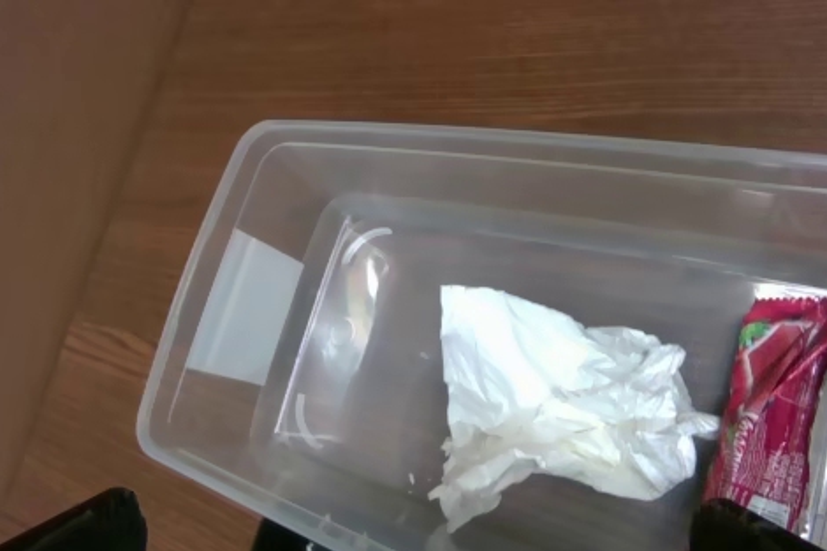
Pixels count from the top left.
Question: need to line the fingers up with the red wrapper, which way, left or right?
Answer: Looks like right.

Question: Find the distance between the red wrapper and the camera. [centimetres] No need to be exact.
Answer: The red wrapper sits about 25 cm away.

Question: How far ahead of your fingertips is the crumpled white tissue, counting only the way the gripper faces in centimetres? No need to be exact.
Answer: Approximately 16 cm.

